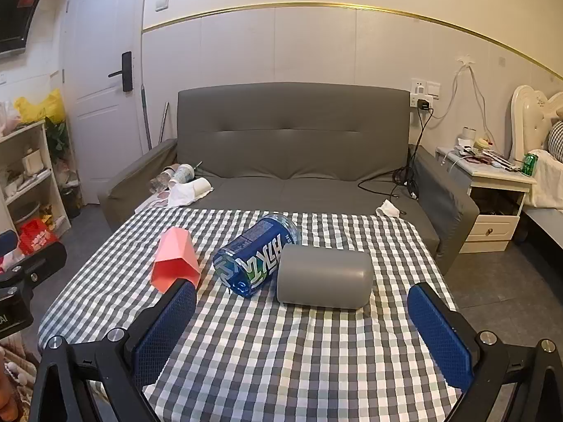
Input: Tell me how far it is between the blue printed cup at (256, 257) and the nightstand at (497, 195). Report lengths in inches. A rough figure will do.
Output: Estimated: 55 in.
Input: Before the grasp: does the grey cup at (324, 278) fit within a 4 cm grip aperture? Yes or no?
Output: No
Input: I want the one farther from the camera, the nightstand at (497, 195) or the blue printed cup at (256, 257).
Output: The nightstand, it's more distant.
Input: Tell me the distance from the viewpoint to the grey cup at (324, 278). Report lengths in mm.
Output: About 259 mm.
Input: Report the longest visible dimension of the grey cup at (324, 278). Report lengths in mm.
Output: Approximately 103 mm.
